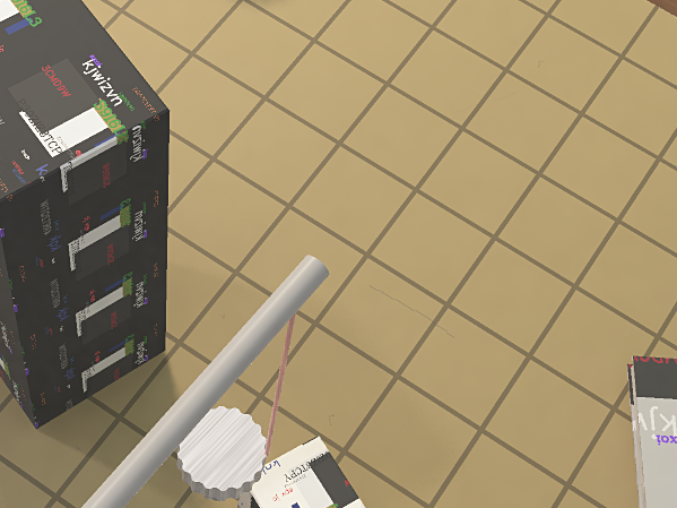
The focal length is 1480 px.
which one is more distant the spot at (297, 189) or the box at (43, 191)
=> spot at (297, 189)
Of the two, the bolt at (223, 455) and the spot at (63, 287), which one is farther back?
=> spot at (63, 287)
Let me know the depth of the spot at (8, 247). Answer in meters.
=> 0.511
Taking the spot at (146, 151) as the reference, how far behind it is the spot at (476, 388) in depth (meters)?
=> 0.169
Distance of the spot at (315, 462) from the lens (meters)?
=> 0.616
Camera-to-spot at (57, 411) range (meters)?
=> 0.654
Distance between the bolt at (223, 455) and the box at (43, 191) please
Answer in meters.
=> 0.108
